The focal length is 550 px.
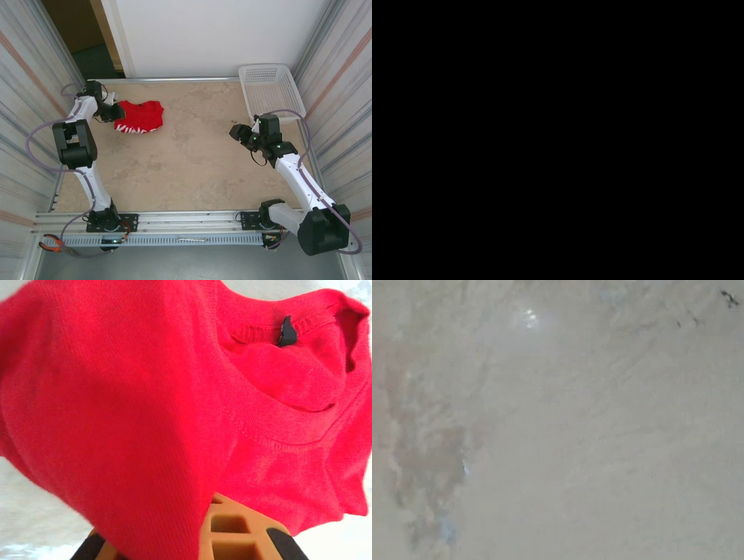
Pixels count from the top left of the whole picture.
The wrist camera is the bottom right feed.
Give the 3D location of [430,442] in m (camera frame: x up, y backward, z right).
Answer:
(-0.016, -0.367, -0.087)

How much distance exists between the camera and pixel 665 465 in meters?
0.259

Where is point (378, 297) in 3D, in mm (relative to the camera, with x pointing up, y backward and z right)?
(96, -425, -141)

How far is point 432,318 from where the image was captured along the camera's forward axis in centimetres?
37.9

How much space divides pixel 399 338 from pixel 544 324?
0.141 metres

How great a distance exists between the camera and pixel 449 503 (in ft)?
1.143

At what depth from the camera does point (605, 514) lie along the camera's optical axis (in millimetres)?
276

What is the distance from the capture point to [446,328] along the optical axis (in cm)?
36.9

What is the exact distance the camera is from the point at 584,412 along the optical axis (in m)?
0.291

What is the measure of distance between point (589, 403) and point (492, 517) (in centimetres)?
9.2

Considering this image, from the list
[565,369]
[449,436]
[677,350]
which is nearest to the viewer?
[677,350]

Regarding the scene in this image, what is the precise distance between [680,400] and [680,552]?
6.8 cm

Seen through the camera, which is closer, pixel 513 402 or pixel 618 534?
pixel 618 534

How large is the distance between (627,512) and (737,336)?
9.5 centimetres

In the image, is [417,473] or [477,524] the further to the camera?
[417,473]

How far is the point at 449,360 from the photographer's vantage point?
0.363m

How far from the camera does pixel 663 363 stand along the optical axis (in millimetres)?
265

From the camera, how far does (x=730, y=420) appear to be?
242 millimetres

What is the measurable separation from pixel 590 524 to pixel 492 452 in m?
0.081

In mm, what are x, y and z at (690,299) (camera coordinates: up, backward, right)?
(56, -260, 61)

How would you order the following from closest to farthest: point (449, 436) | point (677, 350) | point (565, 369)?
point (677, 350) → point (565, 369) → point (449, 436)

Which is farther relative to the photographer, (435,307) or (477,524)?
(435,307)

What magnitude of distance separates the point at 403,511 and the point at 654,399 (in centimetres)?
20.3
